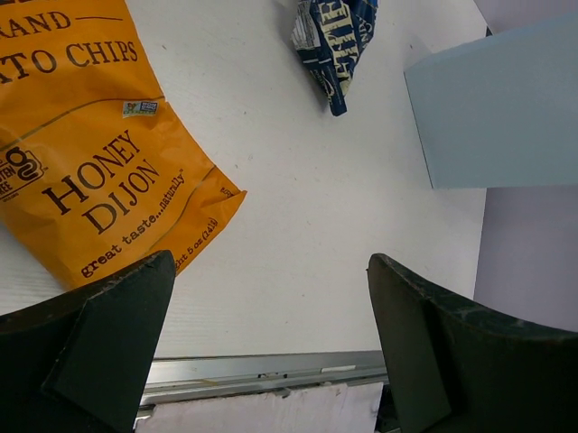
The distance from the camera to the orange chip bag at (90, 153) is 22.3 centimeters.
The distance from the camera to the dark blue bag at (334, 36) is 37.8 centimeters.
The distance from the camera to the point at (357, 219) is 49.0 centimeters.
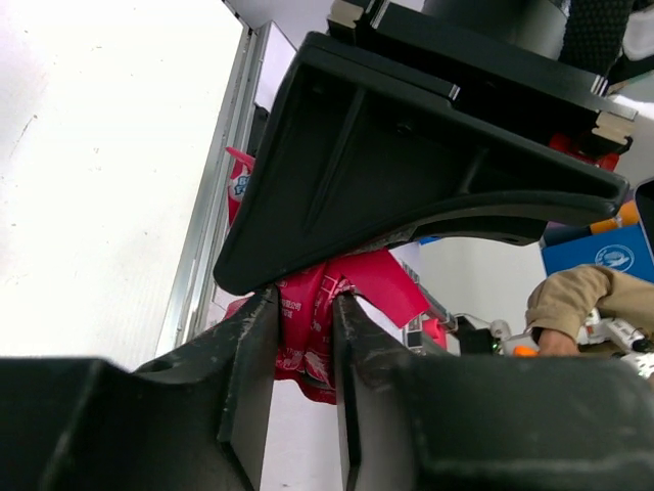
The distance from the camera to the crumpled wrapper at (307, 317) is 12.6 centimeters.
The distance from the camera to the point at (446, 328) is 100.4 centimeters.
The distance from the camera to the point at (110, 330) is 31.4 centimeters.
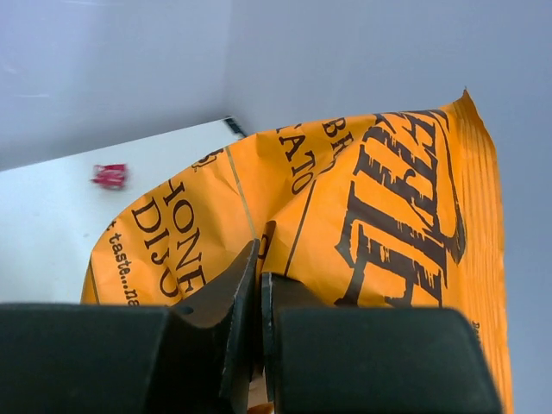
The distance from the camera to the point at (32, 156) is 82.4 centimeters.
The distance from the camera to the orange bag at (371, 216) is 12.4 centimeters.
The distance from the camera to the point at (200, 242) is 15.6 centimeters.
